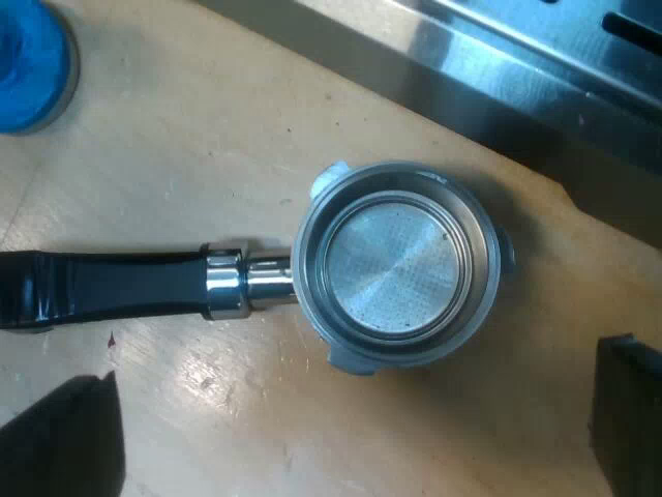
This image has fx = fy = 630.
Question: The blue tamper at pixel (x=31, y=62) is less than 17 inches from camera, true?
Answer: Yes.

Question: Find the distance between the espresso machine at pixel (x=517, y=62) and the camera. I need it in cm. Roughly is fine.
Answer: The espresso machine at pixel (x=517, y=62) sits about 16 centimetres away.

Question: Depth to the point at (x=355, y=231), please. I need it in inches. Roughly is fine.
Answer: The depth is 8 inches.

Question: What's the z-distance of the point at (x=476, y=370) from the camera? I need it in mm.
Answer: It's about 215 millimetres away.

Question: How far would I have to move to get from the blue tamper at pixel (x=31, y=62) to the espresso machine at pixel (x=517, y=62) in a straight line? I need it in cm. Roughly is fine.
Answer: Around 16 centimetres, point to point.

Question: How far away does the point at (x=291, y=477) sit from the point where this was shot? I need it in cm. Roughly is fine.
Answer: 22 centimetres, roughly.

